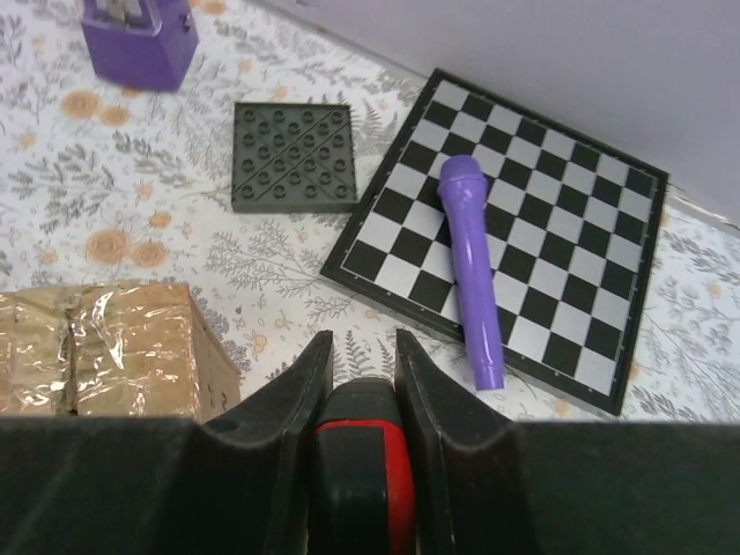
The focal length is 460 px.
Depth-wise, pixel (143, 362) or pixel (459, 202): which comes first?
[1] pixel (459, 202)
[2] pixel (143, 362)
=> 2
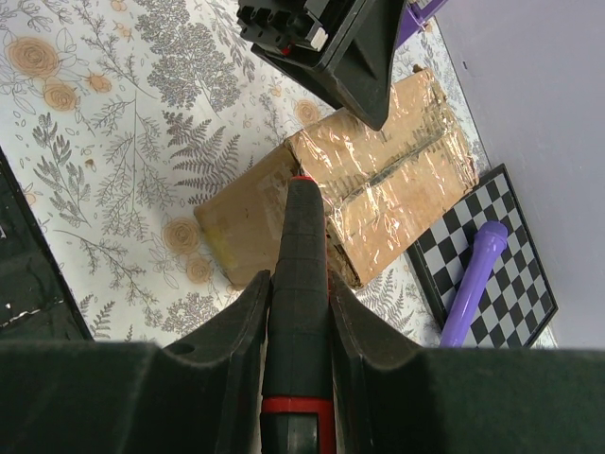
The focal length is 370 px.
Depth-wise, pixel (472, 42) or pixel (209, 116): which comes first?
[1] pixel (472, 42)
[2] pixel (209, 116)
=> 2
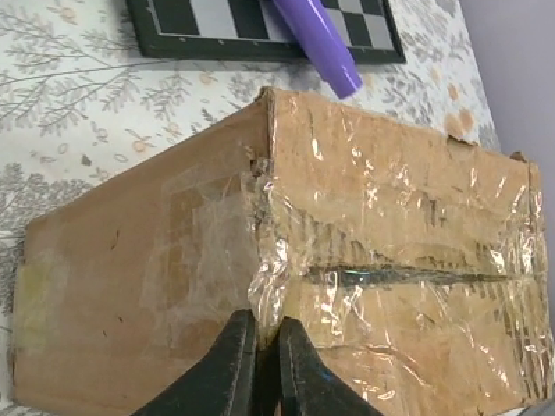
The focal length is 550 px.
Depth-wise, pixel (313, 377) or pixel (461, 299): which comes first?
[1] pixel (313, 377)
[2] pixel (461, 299)
=> 1
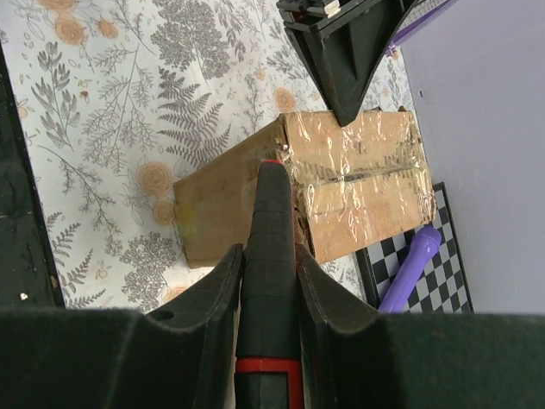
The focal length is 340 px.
Depth-wise, pixel (266, 196) or pixel (429, 65): which comes first?
[1] pixel (429, 65)
[2] pixel (266, 196)
=> 2
